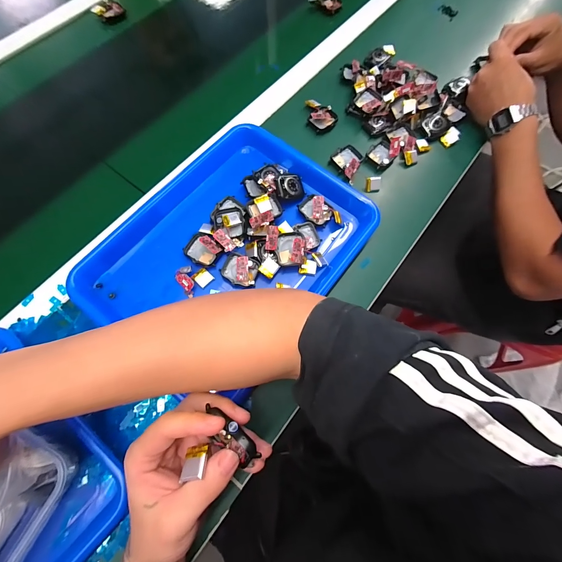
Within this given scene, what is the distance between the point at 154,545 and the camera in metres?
0.186

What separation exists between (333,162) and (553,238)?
31.0cm

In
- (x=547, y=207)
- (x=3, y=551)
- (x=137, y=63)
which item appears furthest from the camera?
(x=137, y=63)

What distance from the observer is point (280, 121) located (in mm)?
450

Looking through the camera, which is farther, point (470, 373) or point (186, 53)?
point (186, 53)

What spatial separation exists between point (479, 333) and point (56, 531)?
743 mm

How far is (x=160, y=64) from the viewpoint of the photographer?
3.082ft

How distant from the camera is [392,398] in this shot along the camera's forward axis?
0.158m

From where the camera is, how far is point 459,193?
55.4cm

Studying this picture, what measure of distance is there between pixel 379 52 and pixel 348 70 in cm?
7.5

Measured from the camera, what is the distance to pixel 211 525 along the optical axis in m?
0.282

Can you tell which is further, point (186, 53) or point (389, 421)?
point (186, 53)

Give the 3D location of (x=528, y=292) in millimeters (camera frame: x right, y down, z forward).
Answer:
(359, 16, 420)

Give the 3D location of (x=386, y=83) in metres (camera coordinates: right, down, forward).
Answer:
(0.167, -0.315, 0.450)

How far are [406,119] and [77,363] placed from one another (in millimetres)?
516

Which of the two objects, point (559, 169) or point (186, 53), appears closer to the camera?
point (186, 53)

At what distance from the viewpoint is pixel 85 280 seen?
0.327 metres

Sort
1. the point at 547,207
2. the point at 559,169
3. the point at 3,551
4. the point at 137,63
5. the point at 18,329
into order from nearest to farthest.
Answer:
the point at 3,551 → the point at 18,329 → the point at 547,207 → the point at 137,63 → the point at 559,169

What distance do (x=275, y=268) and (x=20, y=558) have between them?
0.374 metres

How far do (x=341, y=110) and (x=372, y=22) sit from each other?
23.8 centimetres

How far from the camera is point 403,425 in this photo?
0.148 meters

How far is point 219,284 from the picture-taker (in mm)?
349

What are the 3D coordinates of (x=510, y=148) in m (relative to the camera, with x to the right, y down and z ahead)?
(0.328, -0.190, 0.410)
